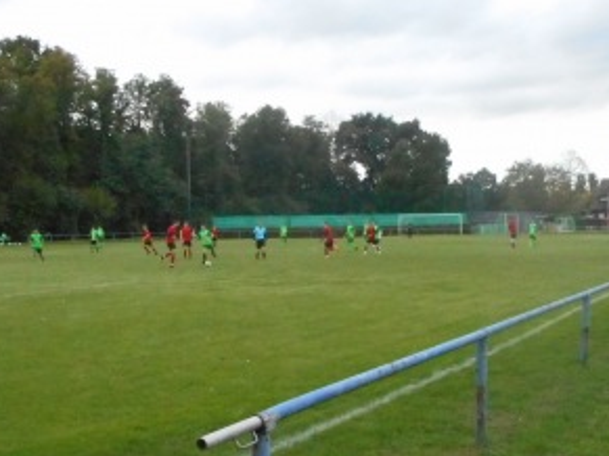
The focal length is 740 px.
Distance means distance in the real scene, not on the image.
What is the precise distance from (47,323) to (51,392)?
566 cm

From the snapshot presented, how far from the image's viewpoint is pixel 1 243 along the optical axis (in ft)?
224

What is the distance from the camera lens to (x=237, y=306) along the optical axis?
15833mm

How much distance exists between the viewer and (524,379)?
8.41 metres

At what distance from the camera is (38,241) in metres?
38.2

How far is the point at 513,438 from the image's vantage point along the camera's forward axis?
6.21m

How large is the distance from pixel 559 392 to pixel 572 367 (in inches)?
53.2

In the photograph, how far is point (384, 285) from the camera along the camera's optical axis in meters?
20.2

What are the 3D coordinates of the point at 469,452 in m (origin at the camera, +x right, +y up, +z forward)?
(1.33, -1.82, 5.81)

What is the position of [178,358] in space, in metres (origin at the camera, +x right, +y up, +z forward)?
(-1.69, -1.78, 9.92)

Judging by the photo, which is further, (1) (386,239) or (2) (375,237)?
(1) (386,239)

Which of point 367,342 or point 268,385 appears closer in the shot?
point 268,385

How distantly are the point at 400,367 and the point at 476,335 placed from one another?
148 centimetres

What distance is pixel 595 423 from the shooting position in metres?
6.61

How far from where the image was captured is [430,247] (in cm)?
4620

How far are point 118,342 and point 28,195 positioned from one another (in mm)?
68038

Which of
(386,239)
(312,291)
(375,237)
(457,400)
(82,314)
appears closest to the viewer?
(457,400)

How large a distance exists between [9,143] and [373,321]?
239 feet

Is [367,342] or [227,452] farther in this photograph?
[367,342]

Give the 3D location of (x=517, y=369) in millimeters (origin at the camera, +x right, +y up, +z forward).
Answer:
(2630, -1749, 8971)

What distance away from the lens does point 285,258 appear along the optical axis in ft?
121

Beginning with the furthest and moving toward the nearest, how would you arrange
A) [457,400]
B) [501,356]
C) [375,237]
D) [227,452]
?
[375,237], [501,356], [457,400], [227,452]

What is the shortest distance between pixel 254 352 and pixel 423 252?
102 ft
